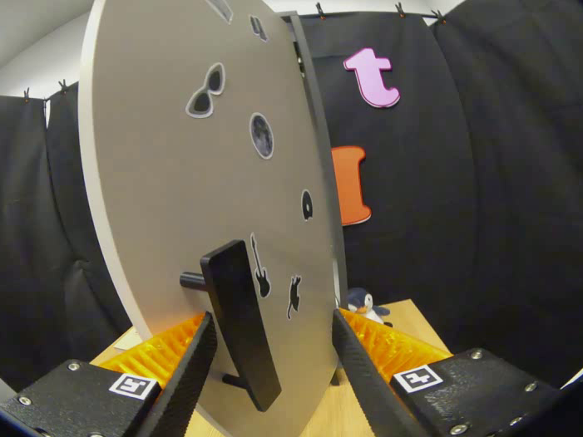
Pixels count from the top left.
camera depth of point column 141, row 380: 6.8 centimeters
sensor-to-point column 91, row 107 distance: 8.9 centimeters
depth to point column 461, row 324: 92.3 centimeters
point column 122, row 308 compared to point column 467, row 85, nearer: point column 467, row 85
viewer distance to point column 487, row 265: 84.9 centimeters
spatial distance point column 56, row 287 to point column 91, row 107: 118.7 centimeters
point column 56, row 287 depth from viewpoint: 78.1 centimeters
